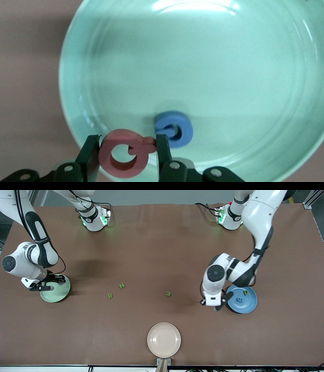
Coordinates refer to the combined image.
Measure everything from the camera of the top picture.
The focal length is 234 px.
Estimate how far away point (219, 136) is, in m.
0.193
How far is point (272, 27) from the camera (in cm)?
17.0
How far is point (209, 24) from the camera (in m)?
0.173
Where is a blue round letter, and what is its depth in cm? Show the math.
Position in the image: (173, 128)
Edge pixels: (155, 129), (193, 129)
Span in pixels = 193 − 155 = 38 px
Physical span ≈ 3.0 cm
Distance from the camera = focal length × physical span / span in pixels = 234 × 3.0 / 38 = 18.5 cm
